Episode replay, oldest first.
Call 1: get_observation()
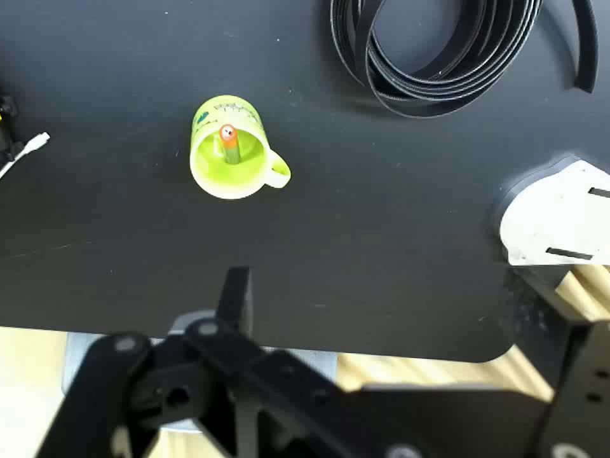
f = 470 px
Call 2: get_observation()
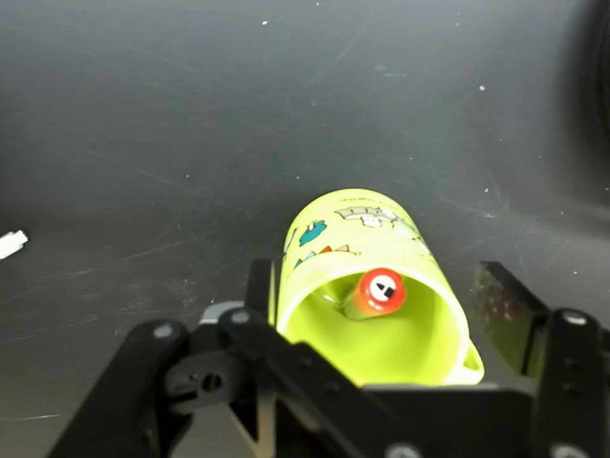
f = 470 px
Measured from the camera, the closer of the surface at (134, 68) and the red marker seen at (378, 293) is the red marker seen at (378, 293).
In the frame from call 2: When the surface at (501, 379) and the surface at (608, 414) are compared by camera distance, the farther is the surface at (501, 379).
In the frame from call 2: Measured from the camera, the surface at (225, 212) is 0.285 metres away.
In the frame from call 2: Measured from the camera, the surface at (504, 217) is 0.287 metres away.
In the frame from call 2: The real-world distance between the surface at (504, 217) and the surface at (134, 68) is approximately 0.230 metres.
